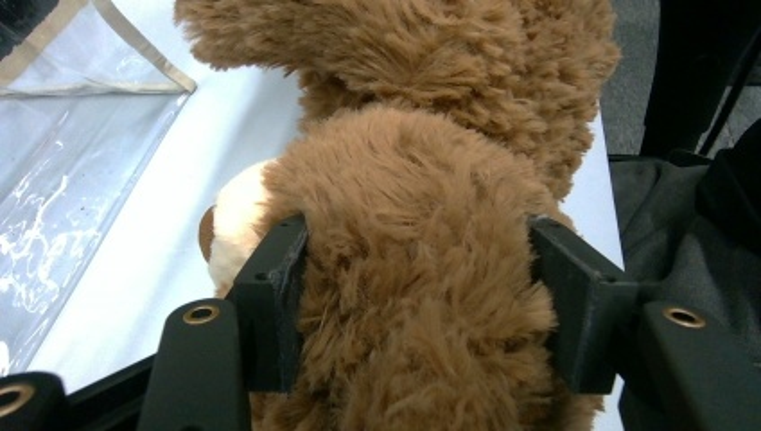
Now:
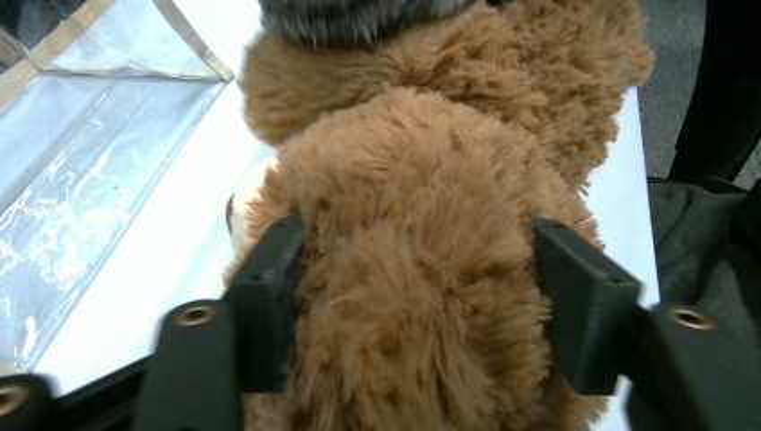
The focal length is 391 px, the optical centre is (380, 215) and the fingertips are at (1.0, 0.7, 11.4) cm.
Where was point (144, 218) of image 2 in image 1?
[115, 237]
